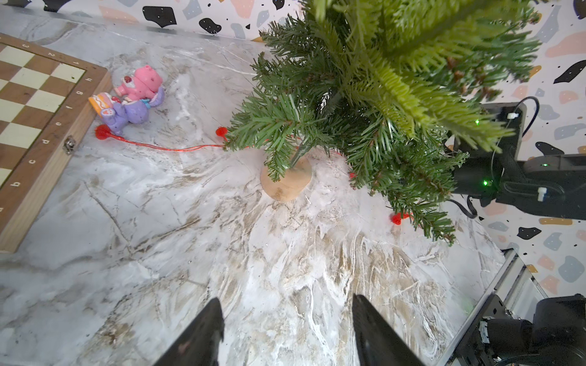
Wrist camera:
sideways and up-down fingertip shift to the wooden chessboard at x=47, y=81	left 30 cm / up 9 cm
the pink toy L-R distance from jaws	left 22 cm
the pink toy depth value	31 cm
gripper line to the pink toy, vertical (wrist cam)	up 8 cm
